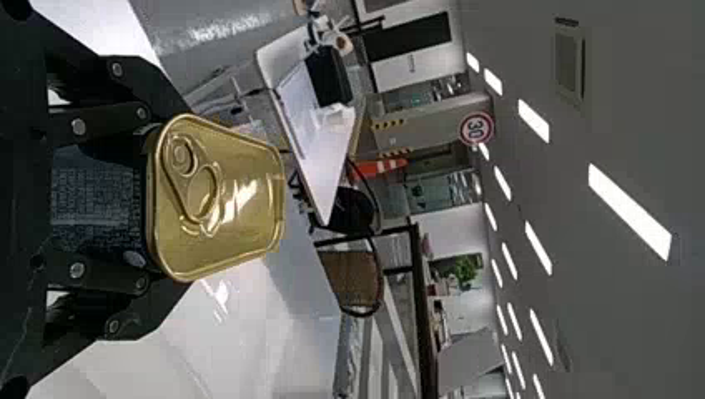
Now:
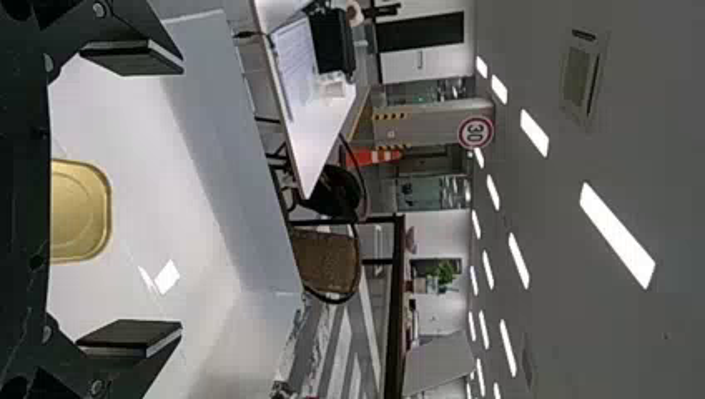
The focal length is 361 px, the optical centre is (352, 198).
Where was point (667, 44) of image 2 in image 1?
[648, 21]
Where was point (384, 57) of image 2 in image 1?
[376, 66]
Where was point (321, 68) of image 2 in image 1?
[322, 103]
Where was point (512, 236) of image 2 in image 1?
[528, 225]
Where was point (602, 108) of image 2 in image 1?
[596, 90]
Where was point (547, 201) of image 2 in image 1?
[557, 186]
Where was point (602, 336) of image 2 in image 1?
[632, 313]
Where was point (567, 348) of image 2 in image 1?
[600, 329]
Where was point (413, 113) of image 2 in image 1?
[412, 118]
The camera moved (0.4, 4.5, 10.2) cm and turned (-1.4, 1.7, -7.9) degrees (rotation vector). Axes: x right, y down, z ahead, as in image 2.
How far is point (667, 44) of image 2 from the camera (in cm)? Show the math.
Same point in image 1: (648, 21)
Lens distortion: small
Without the rotation = (648, 21) rotated by (1.4, -1.7, 7.9) degrees = (655, 56)
Parallax in x = 655 - 667 = -12 px
Pixels from centre = 655 - 352 = 303 px
Depth = (focal length * move right - pixels from centre * move ahead) / parallax = (361 * 0.4 - 303 * 10.2) / (-12) = (144.4 - 3090.6) / (-12) = -2946.2 / (-12) = 245.5 cm
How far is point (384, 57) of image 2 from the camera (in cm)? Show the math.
Same point in image 1: (376, 66)
Lens distortion: small
Without the rotation = (376, 66) rotated by (1.4, -1.7, 7.9) degrees = (384, 60)
Parallax in y = 60 - 57 = 3 px, too small to triangulate
Estimated depth ~ 904.1 cm
